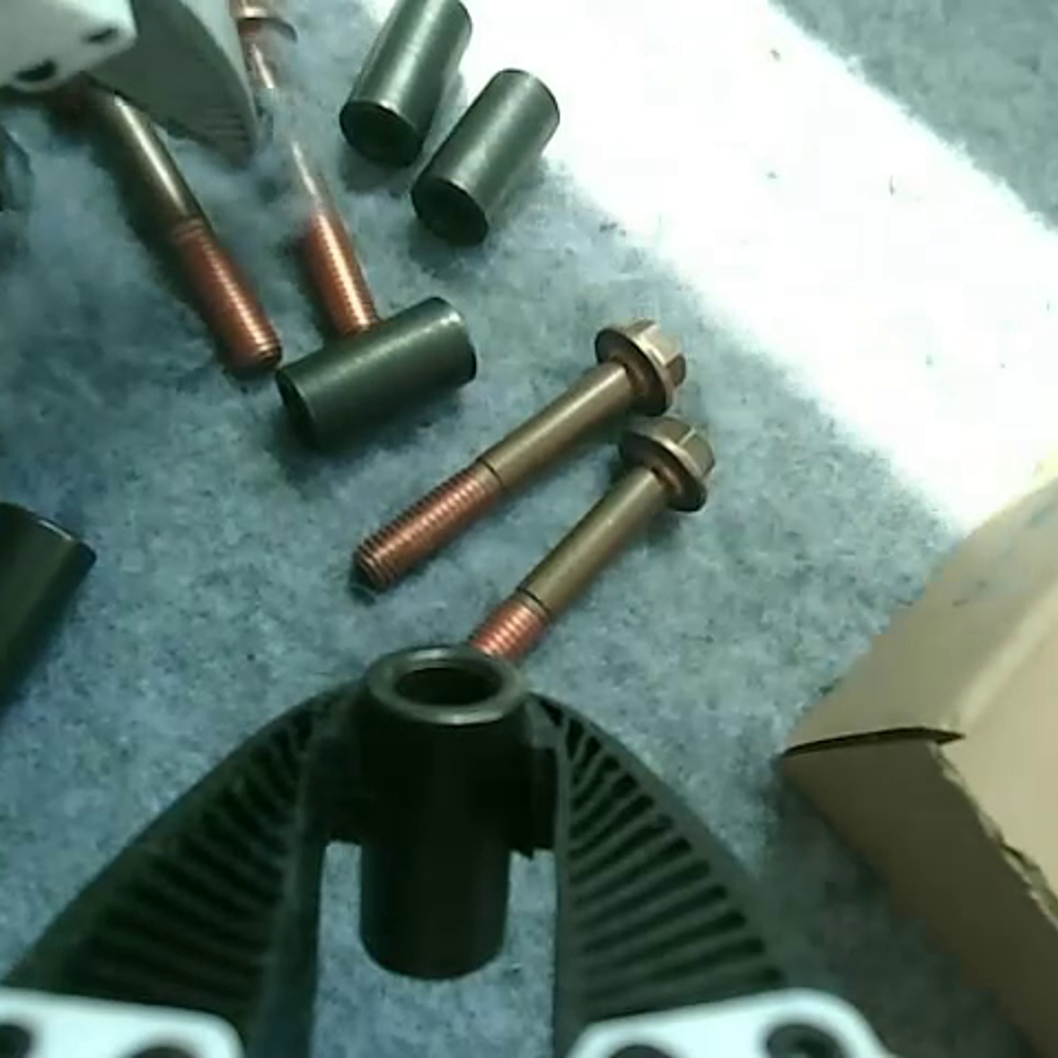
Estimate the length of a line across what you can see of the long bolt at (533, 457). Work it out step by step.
Physical size: about 7.1 cm
Edges: (390, 585), (669, 338)
Size in the image = sqrt((669 - 390)^2 + (585 - 338)^2) = 373 px
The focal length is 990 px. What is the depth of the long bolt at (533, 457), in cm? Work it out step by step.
Depth = focal length * physical size / size in the image = 990 * 7.1 / 373 = 18.8 cm
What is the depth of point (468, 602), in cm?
18.5
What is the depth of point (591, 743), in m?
0.116
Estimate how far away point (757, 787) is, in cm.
18.5
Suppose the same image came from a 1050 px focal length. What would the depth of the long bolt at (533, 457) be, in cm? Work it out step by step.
Depth = focal length * physical size / size in the image = 1050 * 7.1 / 373 = 20.0 cm
